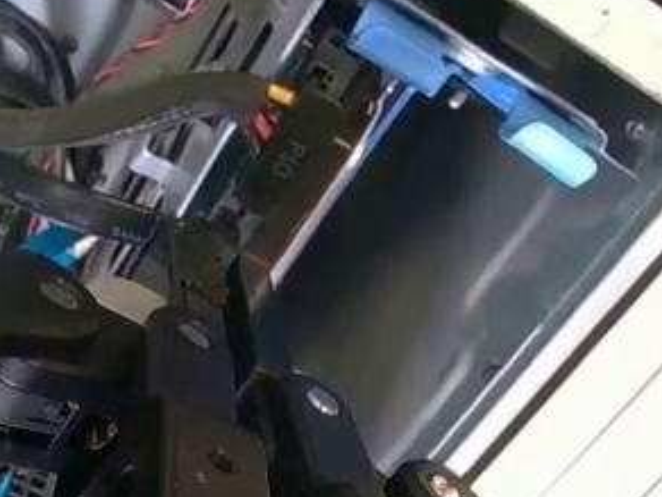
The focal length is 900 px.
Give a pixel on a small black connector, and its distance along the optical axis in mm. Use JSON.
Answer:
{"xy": [198, 250], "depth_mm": 145}

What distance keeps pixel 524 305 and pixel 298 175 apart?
2.23 inches

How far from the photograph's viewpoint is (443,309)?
216mm

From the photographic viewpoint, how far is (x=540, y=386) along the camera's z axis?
176 millimetres

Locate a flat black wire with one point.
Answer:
(17, 123)

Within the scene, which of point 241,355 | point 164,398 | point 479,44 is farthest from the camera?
point 479,44

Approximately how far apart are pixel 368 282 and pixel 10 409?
0.162m

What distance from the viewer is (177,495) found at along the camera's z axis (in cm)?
8.1

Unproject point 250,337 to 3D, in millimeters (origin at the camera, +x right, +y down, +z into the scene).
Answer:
(-12, 13, 131)

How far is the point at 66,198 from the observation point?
150 mm

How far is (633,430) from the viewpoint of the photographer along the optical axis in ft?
1.299

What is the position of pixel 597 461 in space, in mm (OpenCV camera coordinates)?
(112, 92, 400)

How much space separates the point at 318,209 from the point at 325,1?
0.037 meters

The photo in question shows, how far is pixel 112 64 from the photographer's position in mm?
288

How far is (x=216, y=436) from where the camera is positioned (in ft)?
0.308

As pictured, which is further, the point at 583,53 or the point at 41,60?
the point at 41,60

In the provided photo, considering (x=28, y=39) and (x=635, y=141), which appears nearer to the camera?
(x=635, y=141)

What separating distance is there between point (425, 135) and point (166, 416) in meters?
0.187

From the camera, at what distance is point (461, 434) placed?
18.1 centimetres
